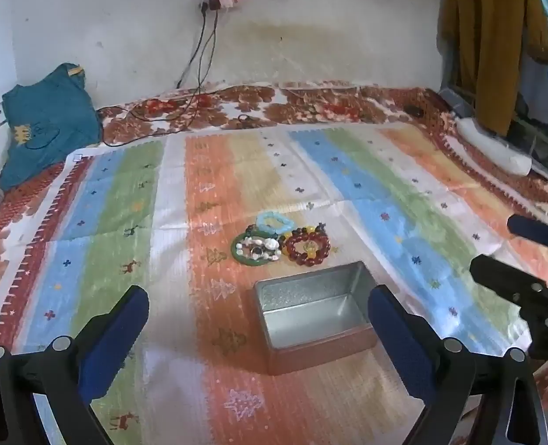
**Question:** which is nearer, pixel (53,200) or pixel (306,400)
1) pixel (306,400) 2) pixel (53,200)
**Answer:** 1) pixel (306,400)

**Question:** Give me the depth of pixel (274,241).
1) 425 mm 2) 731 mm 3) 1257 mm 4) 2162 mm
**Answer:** 1) 425 mm

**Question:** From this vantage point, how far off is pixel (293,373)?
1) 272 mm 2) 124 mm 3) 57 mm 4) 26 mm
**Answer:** 1) 272 mm

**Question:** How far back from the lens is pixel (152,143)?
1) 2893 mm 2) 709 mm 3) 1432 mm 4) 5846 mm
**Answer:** 2) 709 mm

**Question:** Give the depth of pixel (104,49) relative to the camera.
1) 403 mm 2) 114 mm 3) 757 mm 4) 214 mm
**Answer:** 3) 757 mm

